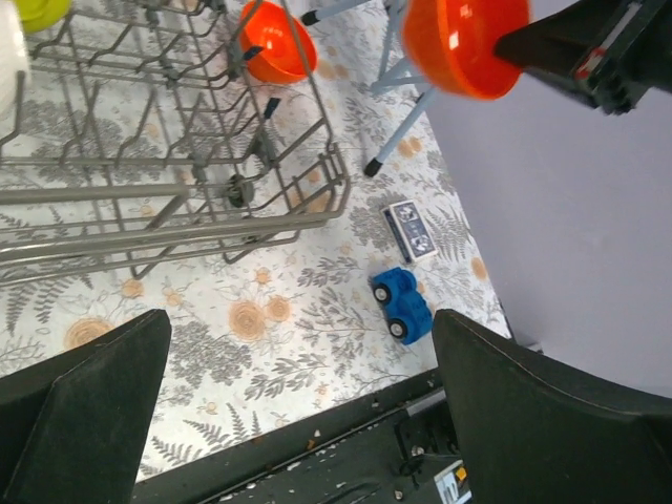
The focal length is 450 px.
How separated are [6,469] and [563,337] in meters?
0.846

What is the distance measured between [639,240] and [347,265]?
0.451 meters

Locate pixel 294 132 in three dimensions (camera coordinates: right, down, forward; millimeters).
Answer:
(-56, -158, 599)

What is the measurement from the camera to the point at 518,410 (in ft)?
0.303

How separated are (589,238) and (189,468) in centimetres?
67.0

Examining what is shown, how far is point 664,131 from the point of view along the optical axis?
0.652 m

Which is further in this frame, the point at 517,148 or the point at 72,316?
the point at 517,148

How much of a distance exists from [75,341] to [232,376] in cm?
14.0

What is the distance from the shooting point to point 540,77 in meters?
0.347

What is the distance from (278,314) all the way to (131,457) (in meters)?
0.366

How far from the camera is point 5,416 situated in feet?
0.211

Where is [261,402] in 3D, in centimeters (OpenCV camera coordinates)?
(-7.2, 14.5, 42.7)

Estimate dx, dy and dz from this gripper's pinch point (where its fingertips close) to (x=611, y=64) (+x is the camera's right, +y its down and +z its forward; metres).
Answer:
(0.182, -0.137, 0.142)

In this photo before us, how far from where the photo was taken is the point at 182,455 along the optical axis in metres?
0.363

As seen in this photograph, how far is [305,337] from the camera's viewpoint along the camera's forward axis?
0.490m

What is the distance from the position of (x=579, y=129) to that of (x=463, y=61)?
46.3 centimetres

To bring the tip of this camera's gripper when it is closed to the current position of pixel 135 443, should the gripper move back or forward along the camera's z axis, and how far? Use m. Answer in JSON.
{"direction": "back", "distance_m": 0.034}

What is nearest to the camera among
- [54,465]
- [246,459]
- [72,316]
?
[54,465]

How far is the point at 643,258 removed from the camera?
0.688m

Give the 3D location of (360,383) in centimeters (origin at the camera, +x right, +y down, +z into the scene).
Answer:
(2.7, 15.0, 51.6)

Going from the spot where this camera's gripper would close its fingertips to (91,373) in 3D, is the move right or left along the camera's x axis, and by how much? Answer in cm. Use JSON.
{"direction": "left", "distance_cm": 4.0}

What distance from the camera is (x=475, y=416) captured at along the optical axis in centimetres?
11.5

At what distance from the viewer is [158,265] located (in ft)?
1.343

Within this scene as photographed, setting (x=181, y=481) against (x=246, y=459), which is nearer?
(x=181, y=481)

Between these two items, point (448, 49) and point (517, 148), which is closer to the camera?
point (448, 49)

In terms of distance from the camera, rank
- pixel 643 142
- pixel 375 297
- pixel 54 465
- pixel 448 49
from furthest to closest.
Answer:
pixel 643 142
pixel 375 297
pixel 448 49
pixel 54 465

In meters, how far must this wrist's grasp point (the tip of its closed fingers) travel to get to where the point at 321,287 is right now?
0.383
